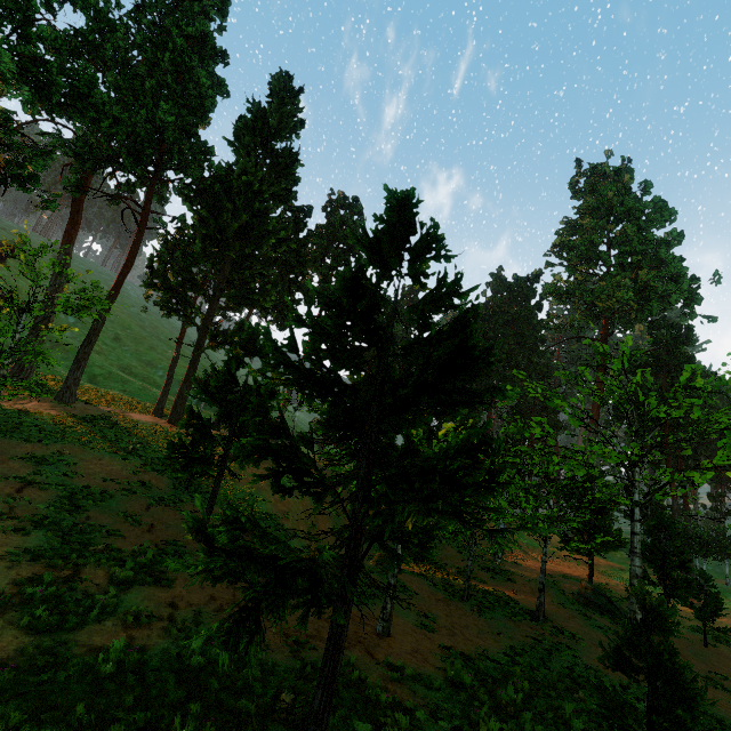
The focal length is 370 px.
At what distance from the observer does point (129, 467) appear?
60.1ft

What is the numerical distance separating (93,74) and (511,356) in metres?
52.9

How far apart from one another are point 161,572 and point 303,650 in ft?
17.6

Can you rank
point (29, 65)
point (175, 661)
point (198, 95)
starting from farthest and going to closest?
1. point (198, 95)
2. point (29, 65)
3. point (175, 661)

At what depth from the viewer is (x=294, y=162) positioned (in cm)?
3141

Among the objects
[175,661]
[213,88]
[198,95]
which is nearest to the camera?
[175,661]

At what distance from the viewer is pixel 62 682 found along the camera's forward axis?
563 cm

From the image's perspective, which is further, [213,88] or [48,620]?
[213,88]

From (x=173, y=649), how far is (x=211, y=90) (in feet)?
131

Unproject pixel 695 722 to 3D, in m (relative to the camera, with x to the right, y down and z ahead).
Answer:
(5.34, 5.78, 5.92)

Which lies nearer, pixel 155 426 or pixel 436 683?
pixel 436 683

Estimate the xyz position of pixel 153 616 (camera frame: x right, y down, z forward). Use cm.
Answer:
(-472, 559, 815)

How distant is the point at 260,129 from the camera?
104 ft

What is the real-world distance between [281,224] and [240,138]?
24.7ft

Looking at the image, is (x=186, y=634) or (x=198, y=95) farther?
(x=198, y=95)

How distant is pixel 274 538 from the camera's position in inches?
169

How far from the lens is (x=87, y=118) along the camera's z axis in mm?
21047

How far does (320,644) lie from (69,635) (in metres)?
4.97

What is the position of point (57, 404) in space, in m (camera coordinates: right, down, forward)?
(-19.23, 2.46, 22.83)

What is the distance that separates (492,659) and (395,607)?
12.9ft

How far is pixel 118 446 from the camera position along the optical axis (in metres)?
20.1

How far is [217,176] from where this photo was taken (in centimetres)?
2847

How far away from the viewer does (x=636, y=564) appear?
1603cm
